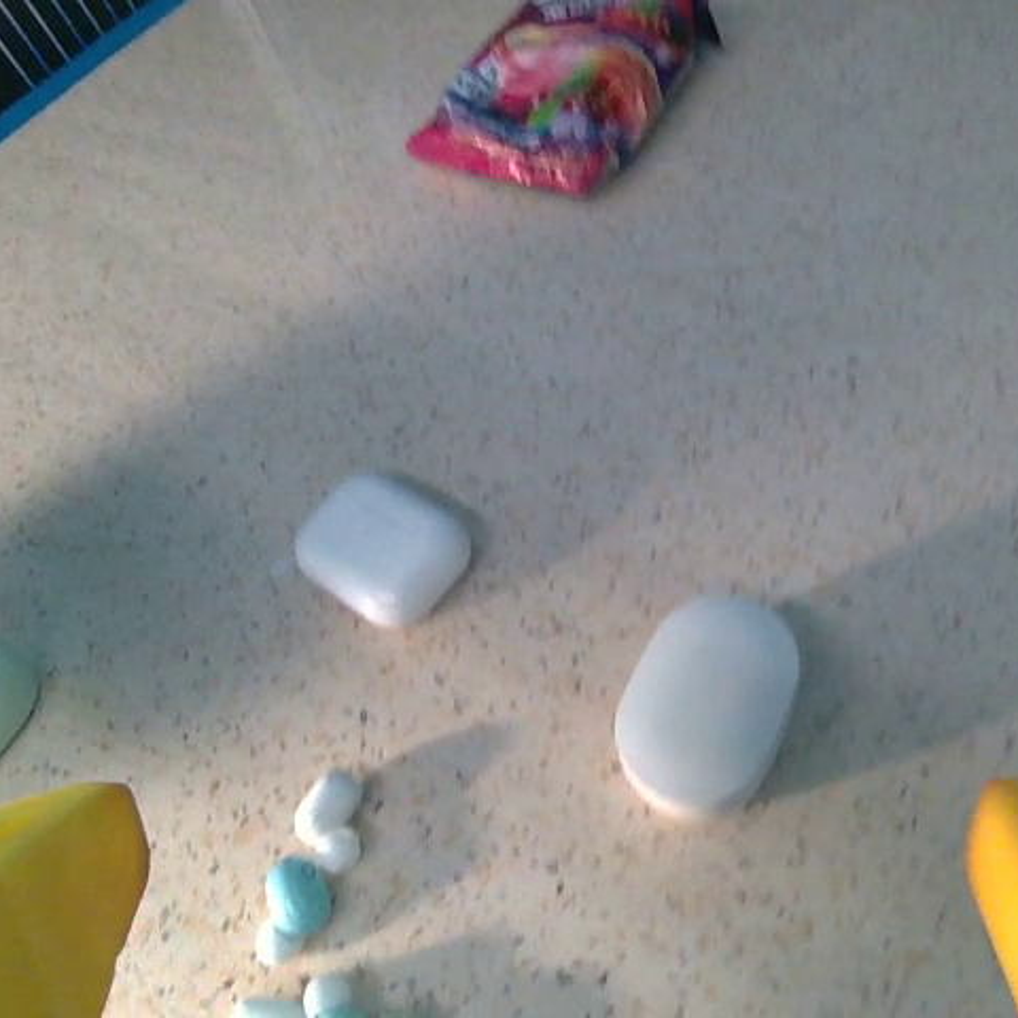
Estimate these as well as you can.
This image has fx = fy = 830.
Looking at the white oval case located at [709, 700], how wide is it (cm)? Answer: 4.1 cm.
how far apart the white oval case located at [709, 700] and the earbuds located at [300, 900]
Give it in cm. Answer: 12.2 cm.
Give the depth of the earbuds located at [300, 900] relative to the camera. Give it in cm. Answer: 22.1 cm.
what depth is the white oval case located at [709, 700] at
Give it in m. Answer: 0.212 m.
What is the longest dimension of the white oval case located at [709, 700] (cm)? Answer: 6.0 cm.
